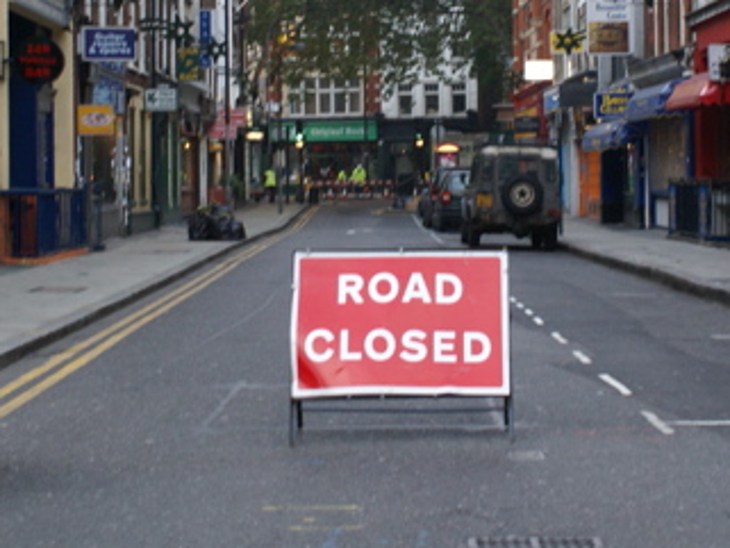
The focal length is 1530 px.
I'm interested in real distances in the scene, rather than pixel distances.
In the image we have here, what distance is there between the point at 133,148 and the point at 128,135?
0.96 meters

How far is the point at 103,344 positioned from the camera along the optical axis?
14252 millimetres

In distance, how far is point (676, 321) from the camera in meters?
16.2

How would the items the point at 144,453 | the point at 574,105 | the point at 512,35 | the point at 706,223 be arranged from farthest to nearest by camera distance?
the point at 512,35
the point at 574,105
the point at 706,223
the point at 144,453

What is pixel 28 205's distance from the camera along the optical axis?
25.4 metres

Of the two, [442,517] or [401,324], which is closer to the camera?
[442,517]

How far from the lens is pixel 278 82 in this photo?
75.0 metres

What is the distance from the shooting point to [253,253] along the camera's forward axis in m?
31.2

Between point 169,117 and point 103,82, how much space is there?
15186 mm

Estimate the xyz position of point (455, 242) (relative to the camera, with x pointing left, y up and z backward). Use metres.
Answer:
(-2.04, 0.72, -34.40)

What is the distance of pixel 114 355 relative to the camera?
43.8ft

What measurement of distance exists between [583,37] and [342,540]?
3881 cm

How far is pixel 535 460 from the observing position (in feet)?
26.6

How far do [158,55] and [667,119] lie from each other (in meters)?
15.5

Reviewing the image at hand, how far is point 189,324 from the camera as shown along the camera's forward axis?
16.1m

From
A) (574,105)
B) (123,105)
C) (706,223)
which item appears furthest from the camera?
(574,105)

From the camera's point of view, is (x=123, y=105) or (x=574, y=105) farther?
(x=574, y=105)

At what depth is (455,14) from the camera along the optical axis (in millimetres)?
68182

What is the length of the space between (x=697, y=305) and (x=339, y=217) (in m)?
36.7

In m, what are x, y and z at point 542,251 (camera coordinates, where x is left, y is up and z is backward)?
(-3.66, 0.47, -31.53)

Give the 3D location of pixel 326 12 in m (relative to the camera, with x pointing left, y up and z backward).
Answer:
(1.65, 11.16, -65.23)

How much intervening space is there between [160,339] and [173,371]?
2.48 metres

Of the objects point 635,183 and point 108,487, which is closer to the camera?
point 108,487
